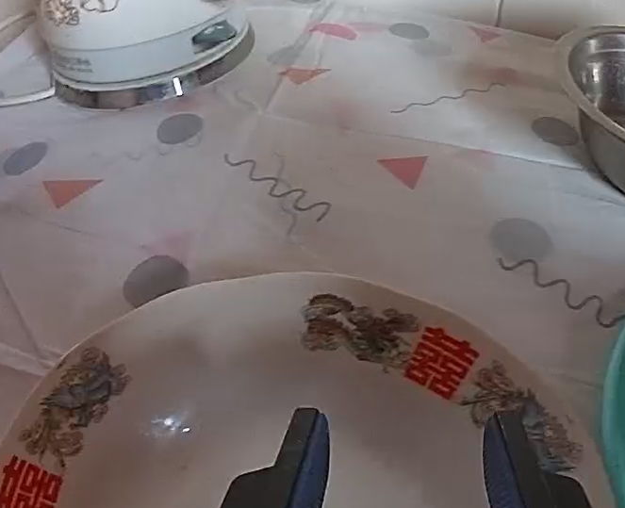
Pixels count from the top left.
Question: please estimate depth for the surface at 621,446
Answer: roughly 18.2 cm

Question: please estimate depth for the surface at 366,472
Answer: roughly 18.8 cm

Question: please estimate depth for the surface at 568,253
Answer: roughly 26.0 cm

Question: please estimate depth for the surface at 269,88
Answer: roughly 36.1 cm

